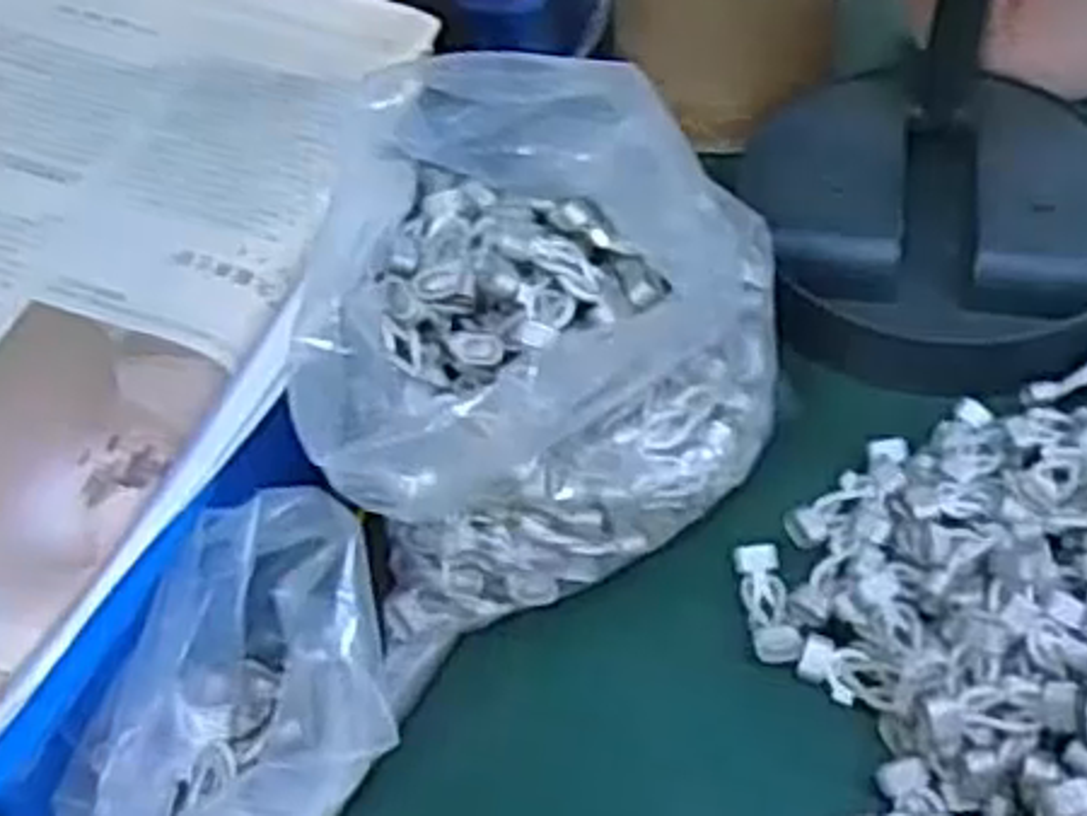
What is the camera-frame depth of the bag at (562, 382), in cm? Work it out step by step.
Edge pixels: (474, 54), (474, 630)
Actual span across the view ~ 18.4 cm
Span in pixels = 630 - 54 = 576 px
Focal length ~ 1390 px
Distance = focal length * actual span / span in pixels = 1390 * 18.4 / 576 = 44.4 cm
